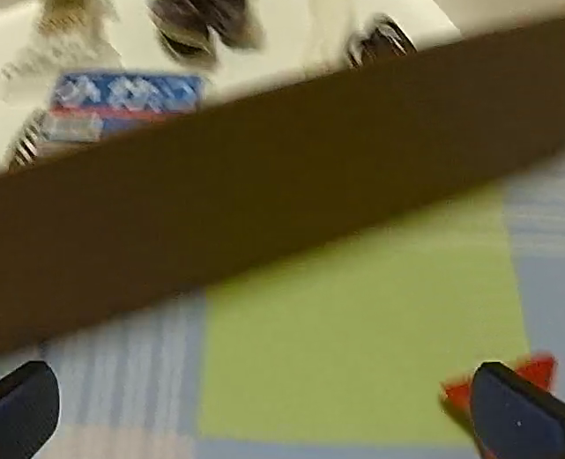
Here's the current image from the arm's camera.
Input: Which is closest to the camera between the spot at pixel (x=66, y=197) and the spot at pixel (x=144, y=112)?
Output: the spot at pixel (x=66, y=197)
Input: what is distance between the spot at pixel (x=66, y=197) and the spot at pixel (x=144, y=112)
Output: approx. 4.7 in
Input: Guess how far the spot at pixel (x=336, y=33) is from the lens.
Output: approx. 14.8 in
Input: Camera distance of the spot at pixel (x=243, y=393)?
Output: approx. 10.8 in
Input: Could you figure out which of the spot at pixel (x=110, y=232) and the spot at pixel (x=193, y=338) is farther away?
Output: the spot at pixel (x=193, y=338)
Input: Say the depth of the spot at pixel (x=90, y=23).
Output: approx. 14.3 in
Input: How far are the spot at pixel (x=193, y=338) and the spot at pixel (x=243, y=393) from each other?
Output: approx. 1.3 in
